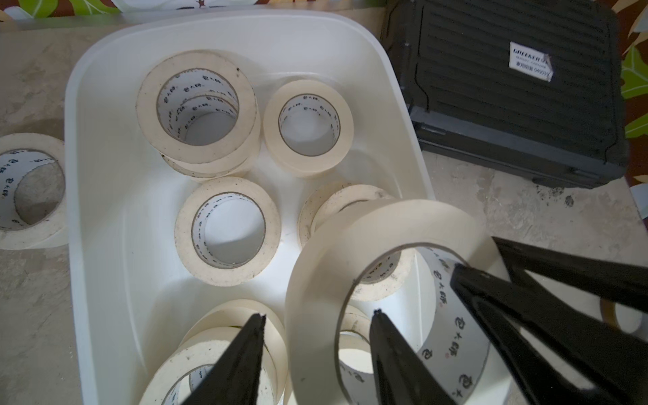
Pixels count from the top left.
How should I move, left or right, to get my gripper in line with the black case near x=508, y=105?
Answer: right
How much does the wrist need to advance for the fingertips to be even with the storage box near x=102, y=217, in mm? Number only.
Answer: 117
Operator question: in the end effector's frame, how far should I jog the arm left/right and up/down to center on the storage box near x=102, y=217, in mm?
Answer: left by 201 / down by 20
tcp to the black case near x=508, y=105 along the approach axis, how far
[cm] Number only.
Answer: 25.4
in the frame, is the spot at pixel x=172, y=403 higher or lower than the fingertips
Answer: lower
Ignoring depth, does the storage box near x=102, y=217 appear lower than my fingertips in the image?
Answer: no
